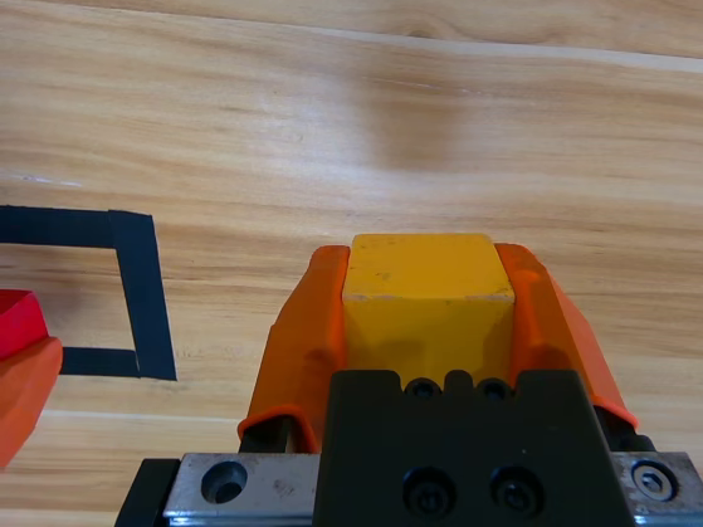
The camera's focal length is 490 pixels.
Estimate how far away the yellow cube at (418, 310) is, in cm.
11.1
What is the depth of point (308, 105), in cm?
20.7
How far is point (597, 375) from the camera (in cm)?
9.4
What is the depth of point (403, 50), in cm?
19.7
